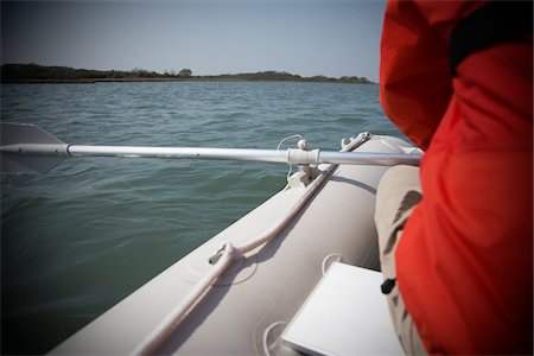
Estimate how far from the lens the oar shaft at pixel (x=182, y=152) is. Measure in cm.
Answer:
108.4 cm.
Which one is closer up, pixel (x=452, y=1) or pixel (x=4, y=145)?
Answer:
Pixel (x=452, y=1).
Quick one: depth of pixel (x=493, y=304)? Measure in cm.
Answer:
41.4 cm.
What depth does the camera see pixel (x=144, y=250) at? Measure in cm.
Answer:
123.6 cm.
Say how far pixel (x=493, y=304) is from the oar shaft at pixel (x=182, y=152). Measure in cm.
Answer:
85.8 cm.
